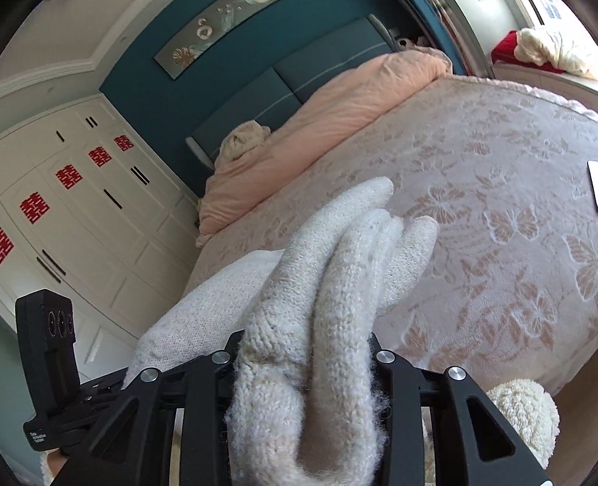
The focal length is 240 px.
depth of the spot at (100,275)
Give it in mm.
1116mm.
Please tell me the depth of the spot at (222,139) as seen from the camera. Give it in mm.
1825mm.
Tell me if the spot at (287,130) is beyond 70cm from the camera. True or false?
True.
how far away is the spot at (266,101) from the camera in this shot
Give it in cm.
167.0cm.
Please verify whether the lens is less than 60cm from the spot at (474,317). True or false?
True.
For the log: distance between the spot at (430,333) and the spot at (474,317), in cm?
6.9cm.
